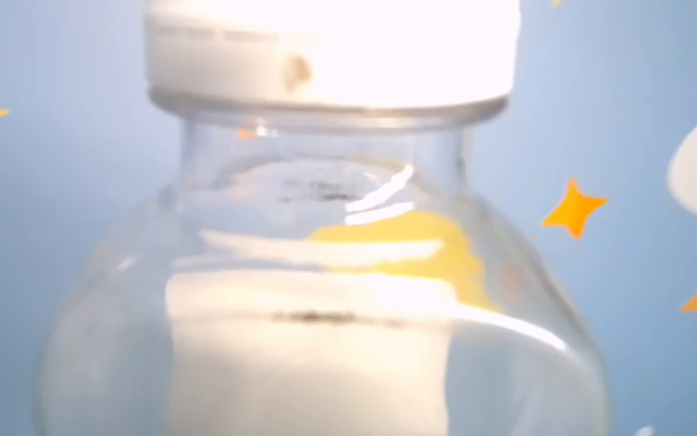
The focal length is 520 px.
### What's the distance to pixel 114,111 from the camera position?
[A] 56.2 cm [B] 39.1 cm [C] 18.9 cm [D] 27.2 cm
B

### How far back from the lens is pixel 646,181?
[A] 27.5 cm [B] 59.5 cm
B

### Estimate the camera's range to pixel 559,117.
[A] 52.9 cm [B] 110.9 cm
A

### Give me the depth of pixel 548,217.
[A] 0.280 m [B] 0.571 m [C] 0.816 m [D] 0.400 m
B

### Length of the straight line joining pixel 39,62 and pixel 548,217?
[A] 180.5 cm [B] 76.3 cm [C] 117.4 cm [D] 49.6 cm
D

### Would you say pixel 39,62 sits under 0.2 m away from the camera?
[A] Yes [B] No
B

